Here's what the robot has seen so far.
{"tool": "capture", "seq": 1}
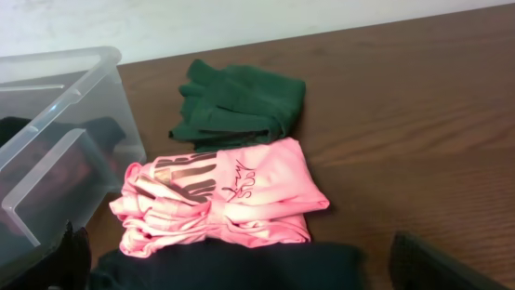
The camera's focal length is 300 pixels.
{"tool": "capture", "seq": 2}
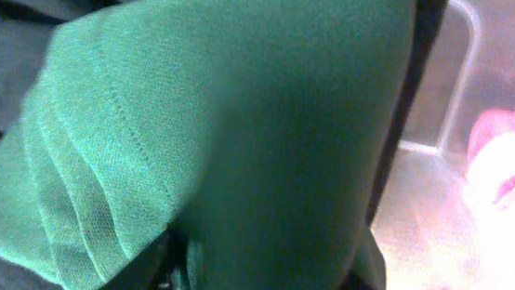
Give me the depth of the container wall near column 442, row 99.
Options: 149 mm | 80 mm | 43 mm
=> 149 mm
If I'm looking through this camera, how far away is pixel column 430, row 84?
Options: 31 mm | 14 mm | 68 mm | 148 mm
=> 148 mm
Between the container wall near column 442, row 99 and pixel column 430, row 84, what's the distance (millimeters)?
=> 9 mm
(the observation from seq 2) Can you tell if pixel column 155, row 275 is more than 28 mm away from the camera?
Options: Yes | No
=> Yes
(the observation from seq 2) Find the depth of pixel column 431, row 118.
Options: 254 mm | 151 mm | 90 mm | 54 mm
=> 151 mm
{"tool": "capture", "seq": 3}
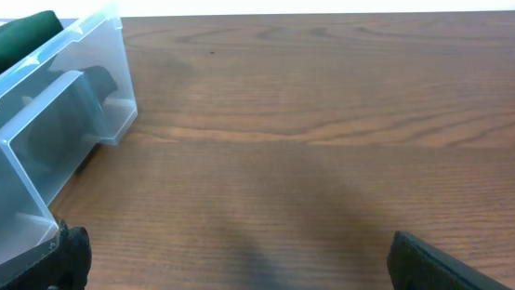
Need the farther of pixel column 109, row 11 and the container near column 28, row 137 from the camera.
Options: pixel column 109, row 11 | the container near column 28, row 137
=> pixel column 109, row 11
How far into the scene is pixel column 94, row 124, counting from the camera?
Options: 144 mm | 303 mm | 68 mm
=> 303 mm
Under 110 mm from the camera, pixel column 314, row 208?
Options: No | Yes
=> No
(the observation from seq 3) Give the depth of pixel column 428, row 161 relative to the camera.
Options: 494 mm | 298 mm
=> 298 mm
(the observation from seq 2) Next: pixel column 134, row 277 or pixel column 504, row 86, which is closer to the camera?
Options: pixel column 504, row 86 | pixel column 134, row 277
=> pixel column 134, row 277
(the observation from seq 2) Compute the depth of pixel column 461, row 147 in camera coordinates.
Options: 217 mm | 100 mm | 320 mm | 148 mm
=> 148 mm
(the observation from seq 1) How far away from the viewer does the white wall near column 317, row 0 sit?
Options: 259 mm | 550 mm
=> 550 mm
